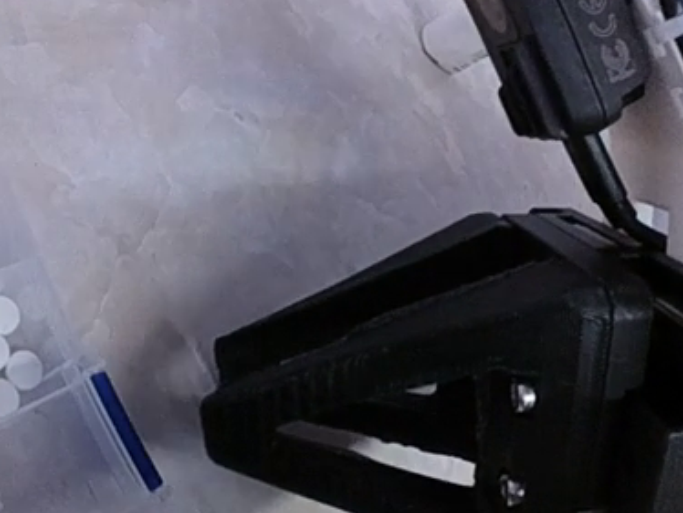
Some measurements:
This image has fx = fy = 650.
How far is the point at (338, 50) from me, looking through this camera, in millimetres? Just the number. 258
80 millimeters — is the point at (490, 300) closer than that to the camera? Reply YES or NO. NO.
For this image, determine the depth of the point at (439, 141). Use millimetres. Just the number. 290
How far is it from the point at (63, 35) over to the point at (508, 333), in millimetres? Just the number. 140
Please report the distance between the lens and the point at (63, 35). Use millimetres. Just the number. 161
